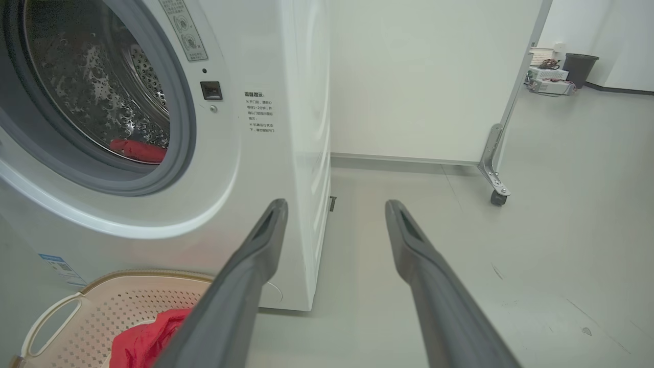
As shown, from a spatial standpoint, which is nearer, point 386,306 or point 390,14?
point 386,306

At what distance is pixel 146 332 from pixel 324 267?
1.246ft

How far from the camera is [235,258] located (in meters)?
0.075

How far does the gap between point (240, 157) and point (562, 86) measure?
2.847 metres

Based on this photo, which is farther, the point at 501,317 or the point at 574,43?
the point at 574,43

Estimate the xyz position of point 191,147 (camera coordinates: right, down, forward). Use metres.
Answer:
(-0.178, -0.048, 0.333)

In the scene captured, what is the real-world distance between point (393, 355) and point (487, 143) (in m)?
0.803

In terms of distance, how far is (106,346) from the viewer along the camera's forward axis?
46.0cm

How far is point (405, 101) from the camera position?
86.4 cm

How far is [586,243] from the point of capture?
0.693 m

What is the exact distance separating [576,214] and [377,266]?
714mm

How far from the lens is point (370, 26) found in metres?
0.743

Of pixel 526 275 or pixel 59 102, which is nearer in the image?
pixel 59 102

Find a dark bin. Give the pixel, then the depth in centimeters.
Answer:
(580, 69), 209.7 centimeters

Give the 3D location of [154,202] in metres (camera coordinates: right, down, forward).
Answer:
(-0.276, 0.029, 0.401)

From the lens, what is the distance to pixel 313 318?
0.534 metres

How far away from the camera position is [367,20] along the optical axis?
0.736m

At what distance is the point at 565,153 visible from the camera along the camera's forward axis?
1147 millimetres
